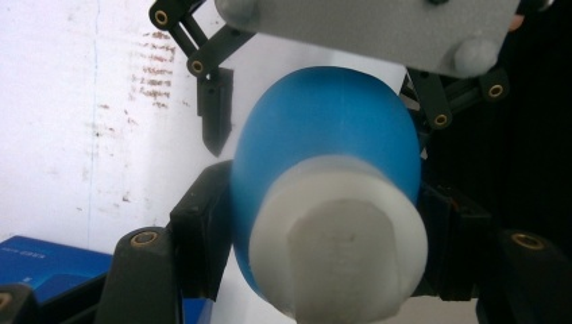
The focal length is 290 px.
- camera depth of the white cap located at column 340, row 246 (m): 0.05
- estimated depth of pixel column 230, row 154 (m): 0.31
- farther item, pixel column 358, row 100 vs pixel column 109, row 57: pixel column 109, row 57
